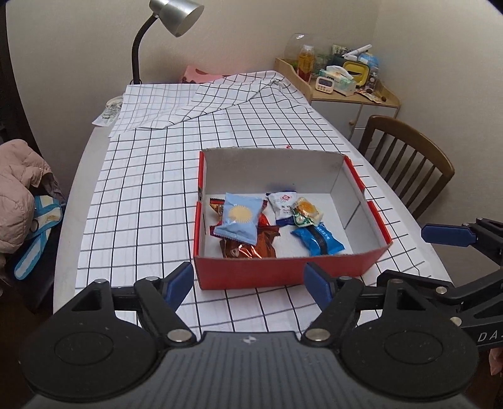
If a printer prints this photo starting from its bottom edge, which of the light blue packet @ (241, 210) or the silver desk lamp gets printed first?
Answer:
the light blue packet
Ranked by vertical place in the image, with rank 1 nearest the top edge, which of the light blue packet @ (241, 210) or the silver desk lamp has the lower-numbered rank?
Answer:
the silver desk lamp
